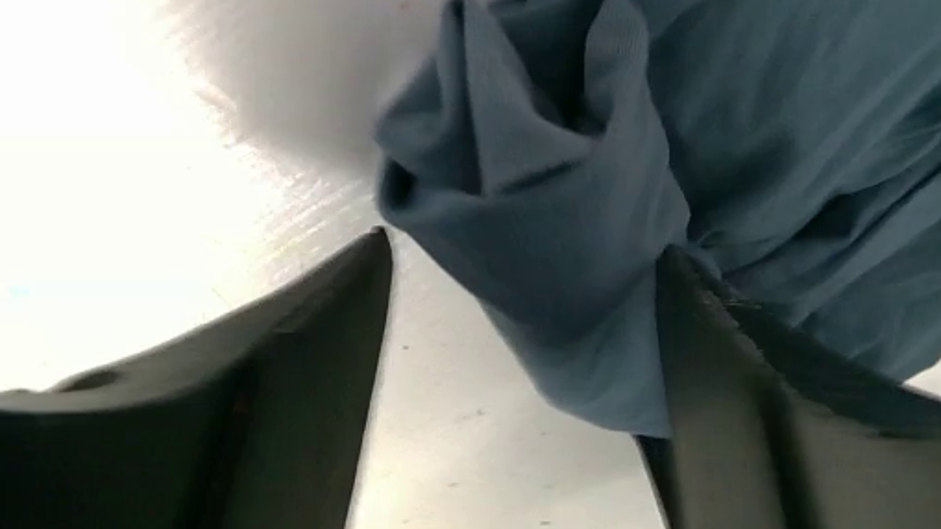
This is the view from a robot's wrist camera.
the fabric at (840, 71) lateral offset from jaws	Right by 2.8in.
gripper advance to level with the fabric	1.6in.
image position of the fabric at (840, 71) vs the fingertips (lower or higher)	Higher.
